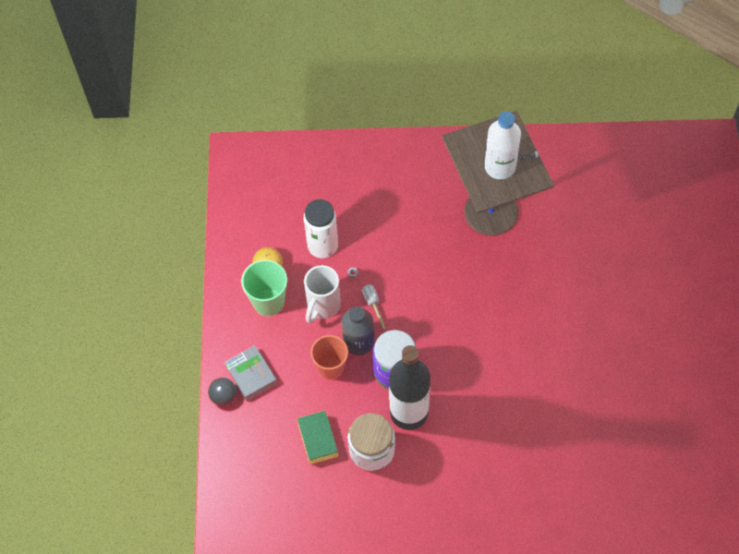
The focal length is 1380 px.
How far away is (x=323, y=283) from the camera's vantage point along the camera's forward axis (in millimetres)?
2790

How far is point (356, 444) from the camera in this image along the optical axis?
257.4 centimetres

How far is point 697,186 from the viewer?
9.549 feet

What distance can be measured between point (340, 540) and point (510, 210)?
30.83 inches

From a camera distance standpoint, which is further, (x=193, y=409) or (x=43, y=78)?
(x=43, y=78)

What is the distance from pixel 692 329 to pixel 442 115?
127.3 centimetres

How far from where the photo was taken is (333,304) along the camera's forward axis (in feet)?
9.023

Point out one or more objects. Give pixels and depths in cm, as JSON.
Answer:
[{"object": "jar", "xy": [321, 228], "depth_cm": 273.5}, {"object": "bottle", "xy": [409, 391], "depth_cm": 251.0}]

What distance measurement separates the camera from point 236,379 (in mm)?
2710

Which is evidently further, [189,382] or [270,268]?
[189,382]

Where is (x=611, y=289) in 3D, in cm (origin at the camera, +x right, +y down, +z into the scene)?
(49.5, 2.5, 281.0)

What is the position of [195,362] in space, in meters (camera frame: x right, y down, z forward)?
(-0.445, 0.218, 3.518)

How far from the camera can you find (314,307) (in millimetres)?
2756

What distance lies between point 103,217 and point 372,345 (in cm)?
123.0

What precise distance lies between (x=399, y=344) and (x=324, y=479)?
0.297 metres

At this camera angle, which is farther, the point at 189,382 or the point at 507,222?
the point at 189,382

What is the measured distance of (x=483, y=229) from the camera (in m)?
2.867

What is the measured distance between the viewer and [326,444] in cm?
264.6
